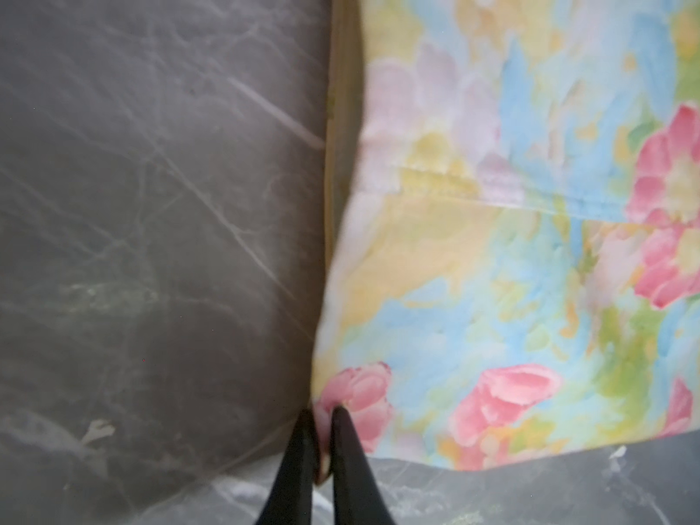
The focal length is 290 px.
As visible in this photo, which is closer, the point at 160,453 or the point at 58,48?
the point at 58,48

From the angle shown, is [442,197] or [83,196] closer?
[83,196]

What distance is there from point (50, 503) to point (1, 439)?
0.071 ft

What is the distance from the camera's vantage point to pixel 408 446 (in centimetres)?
11.2

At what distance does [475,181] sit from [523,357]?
68 mm

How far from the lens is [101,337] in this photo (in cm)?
6.9

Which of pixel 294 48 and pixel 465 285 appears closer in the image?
pixel 294 48

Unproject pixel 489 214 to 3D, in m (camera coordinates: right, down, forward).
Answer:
(0.041, -0.013, 0.091)

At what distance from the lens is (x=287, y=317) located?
8.6cm

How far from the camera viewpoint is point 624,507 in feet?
0.65

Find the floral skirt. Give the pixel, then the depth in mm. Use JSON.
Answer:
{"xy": [505, 272], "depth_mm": 101}

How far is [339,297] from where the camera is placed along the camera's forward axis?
0.288ft

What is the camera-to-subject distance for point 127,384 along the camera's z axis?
0.07m

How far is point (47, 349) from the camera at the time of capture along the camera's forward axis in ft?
0.21

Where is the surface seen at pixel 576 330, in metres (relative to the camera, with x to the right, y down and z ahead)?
(0.085, 0.024, 0.119)

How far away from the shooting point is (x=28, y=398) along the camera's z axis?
2.58 inches

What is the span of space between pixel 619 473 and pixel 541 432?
10.1cm

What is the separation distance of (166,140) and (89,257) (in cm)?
3.2
